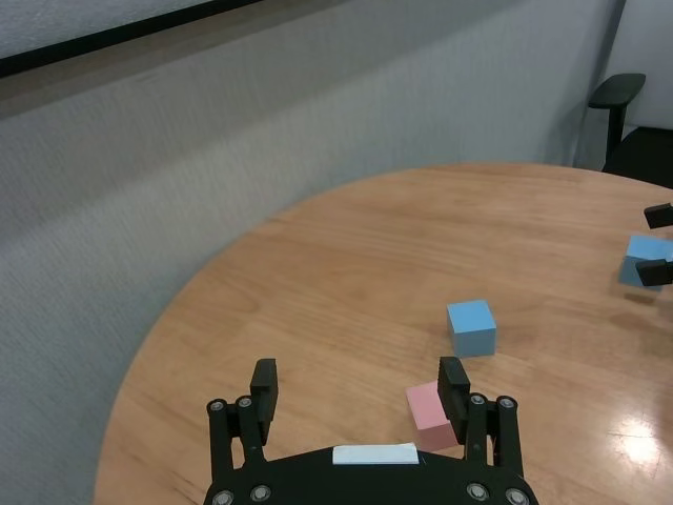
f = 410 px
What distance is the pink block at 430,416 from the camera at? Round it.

25 centimetres.

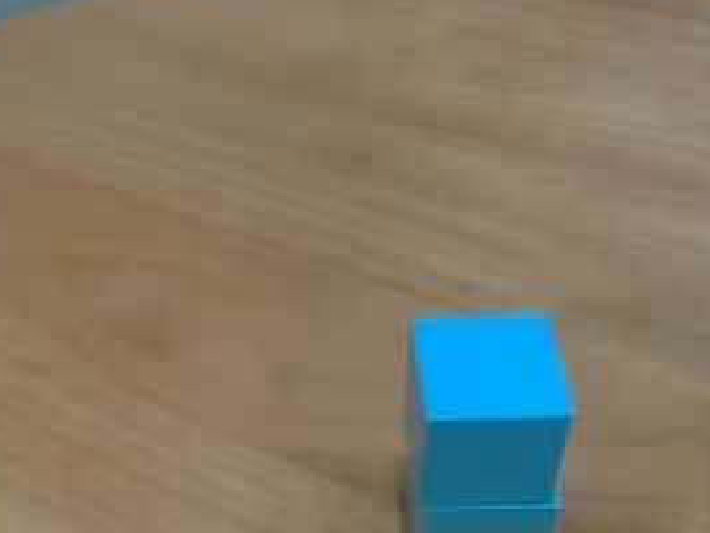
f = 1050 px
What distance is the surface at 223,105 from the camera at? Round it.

40 centimetres.

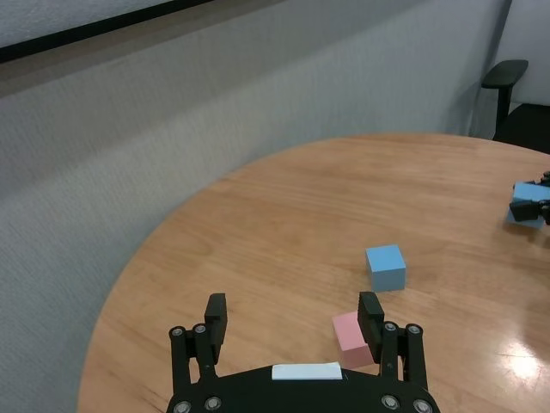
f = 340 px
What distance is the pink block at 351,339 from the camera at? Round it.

25 centimetres.

